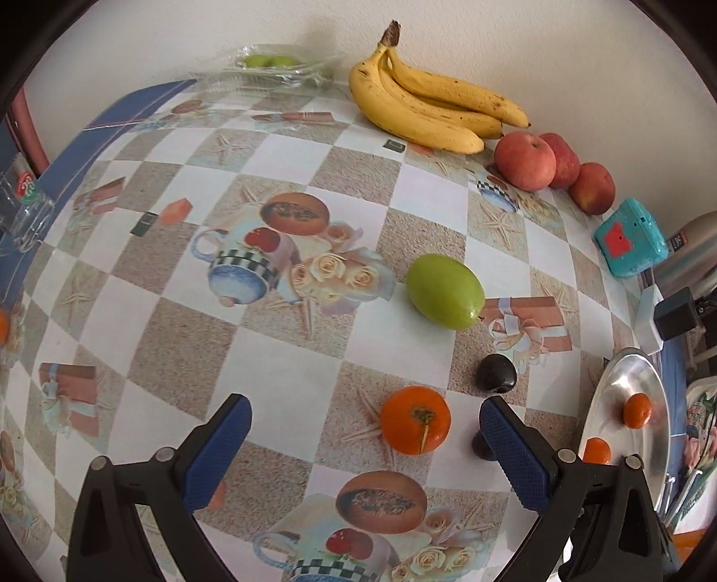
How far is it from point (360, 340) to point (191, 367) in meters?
0.105

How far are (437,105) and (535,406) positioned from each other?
334 millimetres

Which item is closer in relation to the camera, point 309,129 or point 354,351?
point 354,351

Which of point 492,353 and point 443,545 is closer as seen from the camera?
point 443,545

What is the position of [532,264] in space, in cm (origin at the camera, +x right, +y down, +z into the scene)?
(15.1, -4.5, 20.9)

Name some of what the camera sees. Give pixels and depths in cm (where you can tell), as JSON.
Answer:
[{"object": "orange", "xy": [416, 420], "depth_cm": 12.0}, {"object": "green fruit", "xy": [445, 291], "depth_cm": 14.7}, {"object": "teal toy box", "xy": [630, 237]}]

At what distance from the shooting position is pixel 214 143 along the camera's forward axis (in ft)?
0.673

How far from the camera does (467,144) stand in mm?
229

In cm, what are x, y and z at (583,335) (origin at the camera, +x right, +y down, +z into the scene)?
(20.2, 1.9, 19.3)

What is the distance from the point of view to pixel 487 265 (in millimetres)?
198

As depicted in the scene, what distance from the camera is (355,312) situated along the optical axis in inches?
6.63

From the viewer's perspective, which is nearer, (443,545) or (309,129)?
(443,545)

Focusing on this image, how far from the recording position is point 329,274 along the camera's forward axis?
174 mm

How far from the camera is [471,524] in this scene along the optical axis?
127 mm

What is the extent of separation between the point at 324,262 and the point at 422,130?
0.179m

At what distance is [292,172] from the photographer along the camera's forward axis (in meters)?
0.202

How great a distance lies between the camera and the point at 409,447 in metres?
0.120

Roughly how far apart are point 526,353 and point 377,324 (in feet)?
0.377
